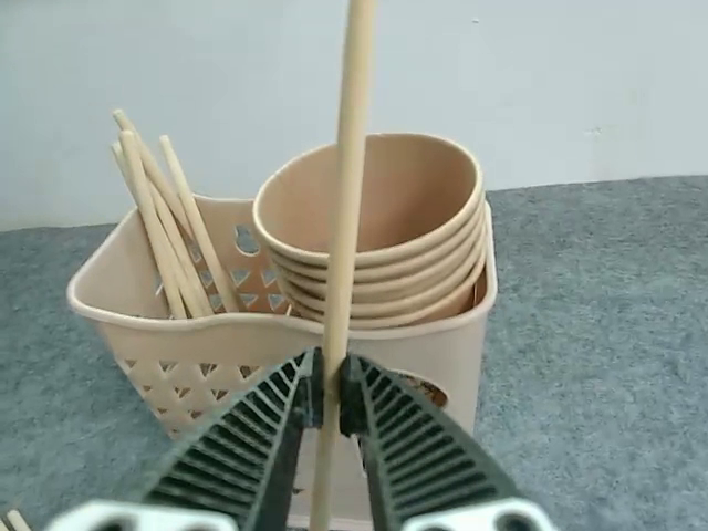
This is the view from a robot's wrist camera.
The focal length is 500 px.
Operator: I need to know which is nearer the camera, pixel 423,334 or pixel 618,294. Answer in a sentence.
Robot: Pixel 423,334 is in front.
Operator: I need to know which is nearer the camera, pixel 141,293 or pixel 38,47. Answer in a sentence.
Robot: Pixel 141,293 is in front.
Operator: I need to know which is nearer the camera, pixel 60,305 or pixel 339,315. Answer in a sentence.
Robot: Pixel 339,315 is in front.
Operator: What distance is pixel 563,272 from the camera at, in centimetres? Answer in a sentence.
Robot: It's roughly 39.3 centimeters from the lens.
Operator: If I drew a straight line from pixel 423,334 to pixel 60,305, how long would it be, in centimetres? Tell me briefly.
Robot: roughly 38.2 centimeters
